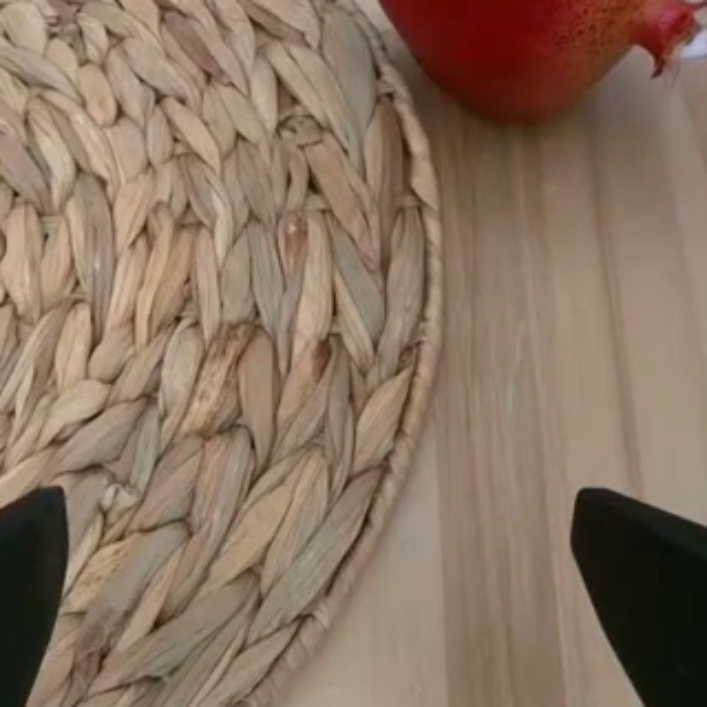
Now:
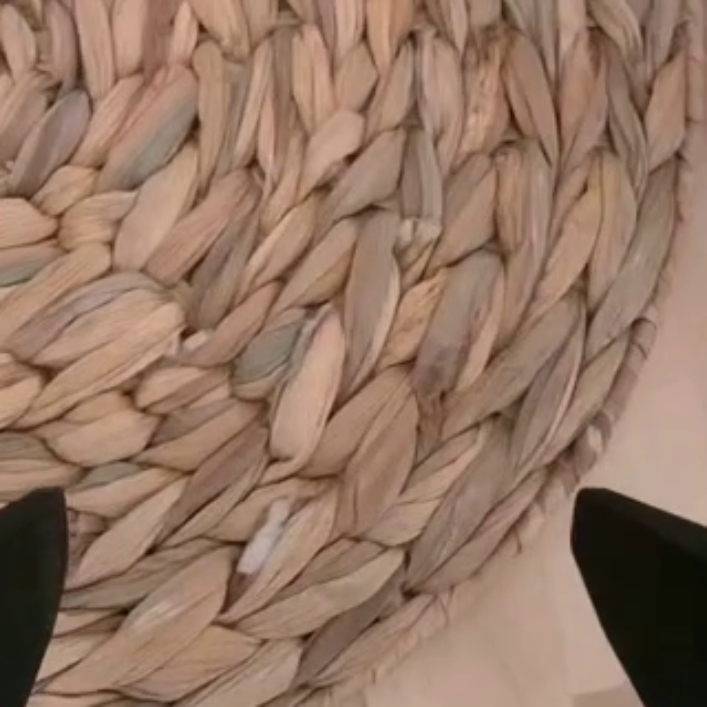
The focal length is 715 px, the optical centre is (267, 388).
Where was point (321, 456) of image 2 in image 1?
out of view
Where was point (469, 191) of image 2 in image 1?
[174, 468]
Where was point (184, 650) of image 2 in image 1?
out of view
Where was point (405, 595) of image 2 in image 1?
out of view
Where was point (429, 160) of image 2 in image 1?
[150, 434]
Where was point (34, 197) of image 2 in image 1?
out of view
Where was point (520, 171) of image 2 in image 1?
[221, 458]
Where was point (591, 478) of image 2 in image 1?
out of view
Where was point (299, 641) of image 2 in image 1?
out of view
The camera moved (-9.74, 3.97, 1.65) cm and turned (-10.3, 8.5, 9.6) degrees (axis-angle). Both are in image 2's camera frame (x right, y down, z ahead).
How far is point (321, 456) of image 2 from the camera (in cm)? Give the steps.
In image 1: out of view, so can't triangulate
Depth by eye ≈ 15.8 cm
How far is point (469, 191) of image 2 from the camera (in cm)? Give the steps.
In image 1: (174, 468)
Lens distortion: small
Corrected for the turn = (174, 468) rotated by (10.3, -8.5, -9.6) degrees = (69, 364)
Shift in x = 69 - 469 = -400 px
Pixels from centre = 69 - 267 = -198 px
Depth = (focal length * move right - pixels from centre * move ahead) / shift = (715 * (-9.74) - (-198) * 1.65) / (-400) = (-6964.1 - (-326.7)) / (-400) = -6637.4 / (-400) = 16.6 cm
